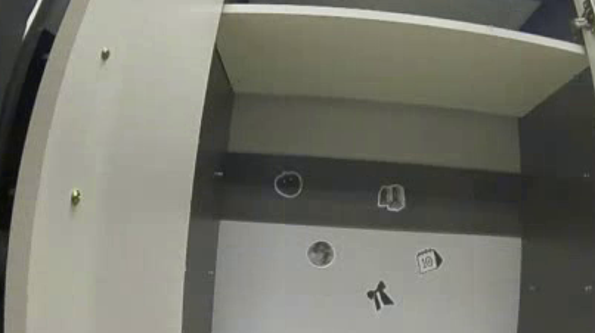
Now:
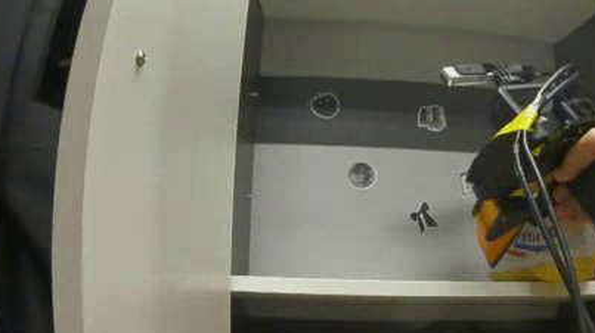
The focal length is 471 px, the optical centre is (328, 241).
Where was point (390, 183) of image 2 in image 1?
[348, 262]
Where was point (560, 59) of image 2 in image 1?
[523, 134]
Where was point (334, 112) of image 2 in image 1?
[297, 191]
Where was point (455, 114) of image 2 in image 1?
[414, 193]
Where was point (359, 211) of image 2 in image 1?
[318, 289]
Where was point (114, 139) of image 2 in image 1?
[54, 270]
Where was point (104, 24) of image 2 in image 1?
[39, 172]
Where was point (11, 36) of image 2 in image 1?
out of view
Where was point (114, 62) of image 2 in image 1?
[51, 204]
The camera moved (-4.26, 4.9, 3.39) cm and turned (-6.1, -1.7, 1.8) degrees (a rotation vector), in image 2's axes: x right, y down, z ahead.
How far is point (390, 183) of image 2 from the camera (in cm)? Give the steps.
In image 1: (348, 262)
Lens distortion: too large to triangulate
Depth ≈ 69.4 cm
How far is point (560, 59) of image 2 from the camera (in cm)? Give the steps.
In image 1: (523, 134)
Lens distortion: too large to triangulate
Depth ≈ 67.0 cm
